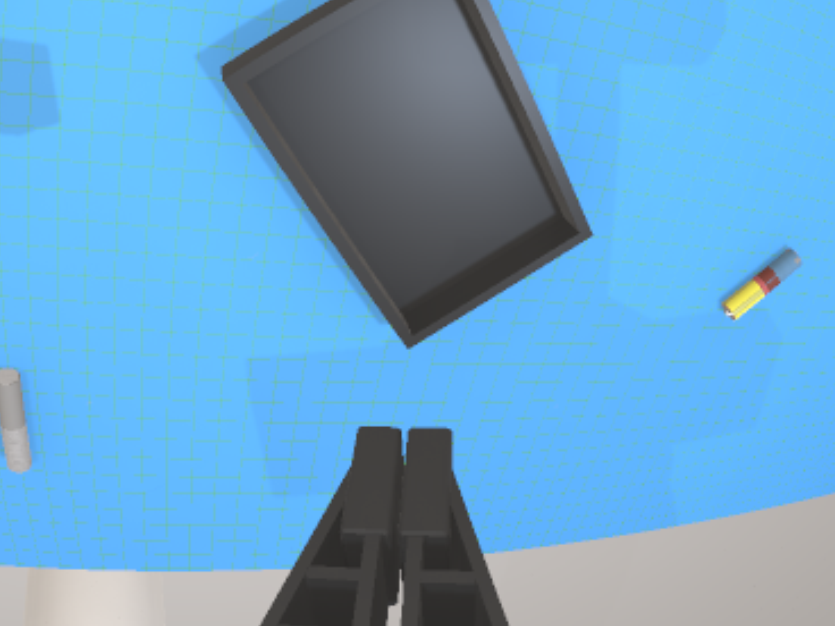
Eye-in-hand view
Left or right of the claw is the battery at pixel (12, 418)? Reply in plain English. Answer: Hmm, left.
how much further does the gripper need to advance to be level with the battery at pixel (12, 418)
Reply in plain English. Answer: 84mm more.
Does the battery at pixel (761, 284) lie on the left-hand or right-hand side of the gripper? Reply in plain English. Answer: Hmm, right.
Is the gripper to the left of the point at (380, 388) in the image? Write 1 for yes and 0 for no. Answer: 0
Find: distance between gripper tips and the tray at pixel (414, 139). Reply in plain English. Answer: I estimate 143mm.
